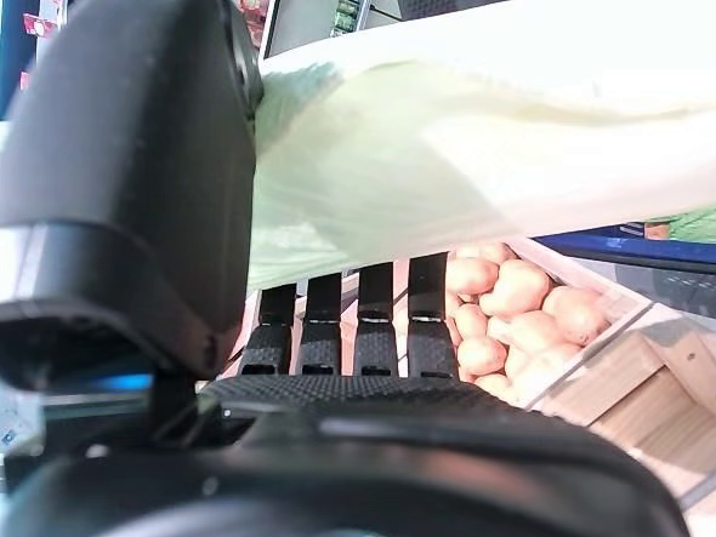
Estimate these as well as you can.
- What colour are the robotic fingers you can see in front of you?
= The robotic fingers are black.
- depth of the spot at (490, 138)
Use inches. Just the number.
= 4.0
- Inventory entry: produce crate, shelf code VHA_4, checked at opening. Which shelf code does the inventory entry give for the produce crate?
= The shelf code given for the produce crate is VHA_4.
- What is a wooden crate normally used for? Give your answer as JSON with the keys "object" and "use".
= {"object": "wooden crate", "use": "storing and carrying goods such as produce"}
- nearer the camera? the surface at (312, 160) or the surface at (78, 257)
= surface at (78, 257)
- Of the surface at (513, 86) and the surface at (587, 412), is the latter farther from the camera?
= yep
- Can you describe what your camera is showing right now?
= A black robotic hand is in the foreground by a large pale green and white item, with a wooden crate of rounded, tan, potato-like produce and an empty-looking wooden crate beyond it.
